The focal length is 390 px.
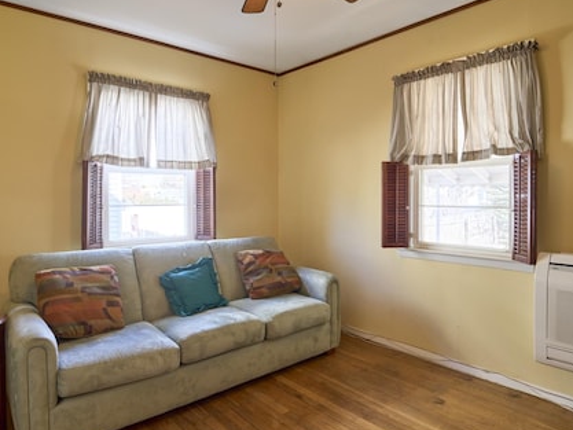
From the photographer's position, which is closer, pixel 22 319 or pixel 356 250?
pixel 22 319

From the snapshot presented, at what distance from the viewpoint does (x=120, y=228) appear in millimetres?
3368

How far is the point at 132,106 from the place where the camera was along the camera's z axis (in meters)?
3.31

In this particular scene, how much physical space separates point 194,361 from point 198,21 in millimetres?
2489

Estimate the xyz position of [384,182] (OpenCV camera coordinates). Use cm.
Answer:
(79, -26, 317)

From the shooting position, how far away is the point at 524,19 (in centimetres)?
257

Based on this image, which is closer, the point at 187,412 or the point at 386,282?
the point at 187,412

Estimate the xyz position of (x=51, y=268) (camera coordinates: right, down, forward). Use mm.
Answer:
(-1555, 358, 2658)

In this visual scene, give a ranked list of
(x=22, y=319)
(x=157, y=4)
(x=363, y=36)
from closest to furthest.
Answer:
(x=22, y=319) → (x=157, y=4) → (x=363, y=36)

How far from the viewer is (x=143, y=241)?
11.4ft

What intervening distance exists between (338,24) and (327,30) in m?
0.15

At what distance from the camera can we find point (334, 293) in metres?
3.24

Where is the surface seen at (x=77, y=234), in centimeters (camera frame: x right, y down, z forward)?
(-163, 15, 313)

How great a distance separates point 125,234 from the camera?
11.1 feet

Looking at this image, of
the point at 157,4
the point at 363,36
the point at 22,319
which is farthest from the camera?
the point at 363,36

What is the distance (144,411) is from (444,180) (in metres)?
2.60

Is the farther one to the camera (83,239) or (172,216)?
(172,216)

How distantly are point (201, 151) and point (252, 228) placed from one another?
0.98 meters

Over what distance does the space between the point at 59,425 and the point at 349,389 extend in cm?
172

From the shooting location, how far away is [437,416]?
2.33m

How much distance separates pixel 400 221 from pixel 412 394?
4.25 feet

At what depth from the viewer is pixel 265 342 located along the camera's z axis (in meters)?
2.79

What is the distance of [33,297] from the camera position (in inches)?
102
